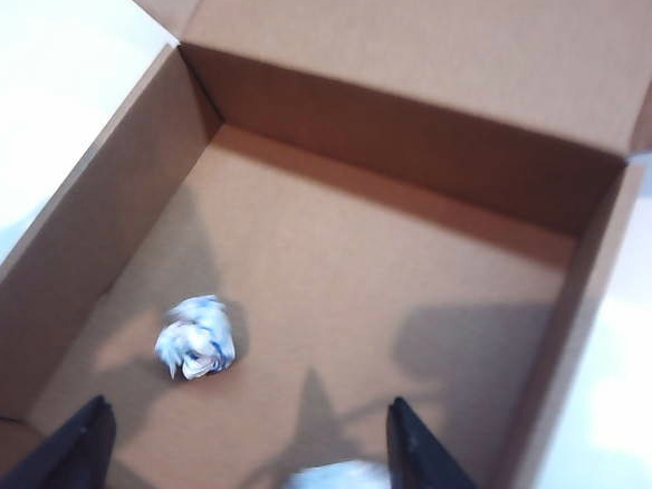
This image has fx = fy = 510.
the depth at the paper balls seen at 195,337?

roughly 0.219m

right of the claw: the paper balls seen at 195,337? Reply YES or NO.

NO

